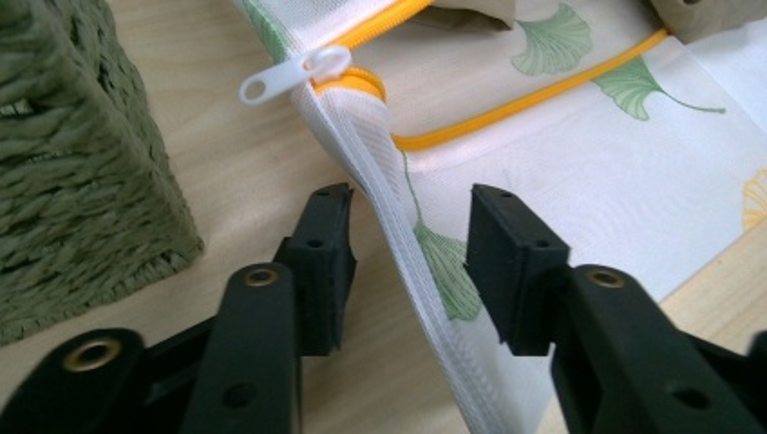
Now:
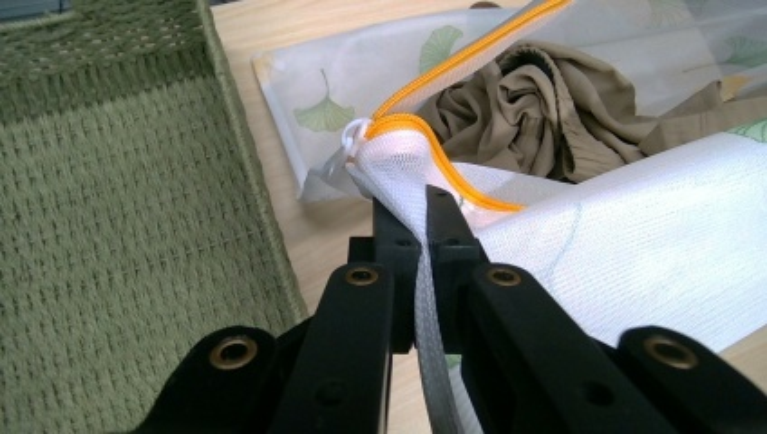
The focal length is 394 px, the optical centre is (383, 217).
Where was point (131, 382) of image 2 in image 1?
out of view
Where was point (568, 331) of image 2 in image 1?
on the gripper
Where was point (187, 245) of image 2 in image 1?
out of view
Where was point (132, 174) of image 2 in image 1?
out of view
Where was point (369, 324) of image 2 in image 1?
on the gripper
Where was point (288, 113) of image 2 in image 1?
out of view
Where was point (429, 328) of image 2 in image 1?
moved
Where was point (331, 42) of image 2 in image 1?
out of view
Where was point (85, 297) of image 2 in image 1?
out of view
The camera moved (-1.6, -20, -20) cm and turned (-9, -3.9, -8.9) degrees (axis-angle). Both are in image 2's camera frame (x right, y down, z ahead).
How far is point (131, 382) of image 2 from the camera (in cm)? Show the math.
In image 1: out of view, so can't triangulate
Depth by eye ~ 30.3 cm
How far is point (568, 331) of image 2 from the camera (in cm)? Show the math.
In image 1: it moves with the camera, so can't triangulate
Depth by eye ~ 6.2 cm
